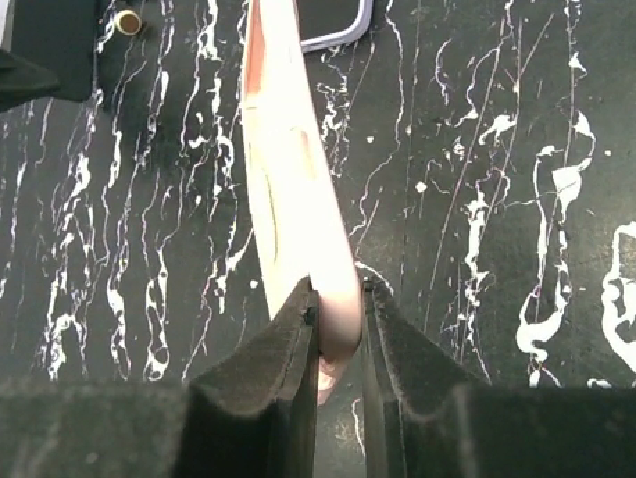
<question>Check whether the distance from the camera to point column 625, row 231 is below 0.5 m. Reply YES or NO.</question>
<answer>YES</answer>
<question>Estimate the distance that separates point column 607, row 66 and point column 2, row 104. Round it. Answer in a sentence.</question>
<answer>Measured point to point, point column 607, row 66 and point column 2, row 104 are 0.48 m apart.</answer>
<question>Is point column 400, row 52 more in the foreground than point column 2, row 104? Reply YES or NO.</question>
<answer>YES</answer>
<question>Tell me the distance from the viewpoint to point column 352, row 306. Round it. Answer in a sentence.</question>
<answer>The picture puts point column 352, row 306 at a depth of 0.13 m.</answer>
<question>For this image, determine the depth of point column 561, row 291. Round it. Answer in a sentence.</question>
<answer>The camera is separated from point column 561, row 291 by 0.25 m.</answer>
<question>How far does point column 14, row 193 lie from the point of view of this shot? Round it. Answer in a sentence.</question>
<answer>The z-distance from the camera to point column 14, row 193 is 0.61 m.</answer>
